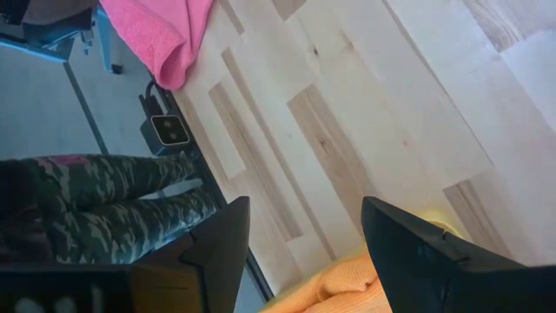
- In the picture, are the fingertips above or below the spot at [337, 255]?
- Above.
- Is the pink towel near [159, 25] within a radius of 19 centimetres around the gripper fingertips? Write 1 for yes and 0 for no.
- 0
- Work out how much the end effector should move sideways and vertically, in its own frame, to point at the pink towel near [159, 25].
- 6.7 inches left / 3.5 inches up.
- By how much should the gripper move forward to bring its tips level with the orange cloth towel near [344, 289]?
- 4.2 inches.
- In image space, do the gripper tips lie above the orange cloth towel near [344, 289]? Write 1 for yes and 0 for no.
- 1.
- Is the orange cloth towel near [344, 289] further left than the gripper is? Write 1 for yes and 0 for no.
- 0
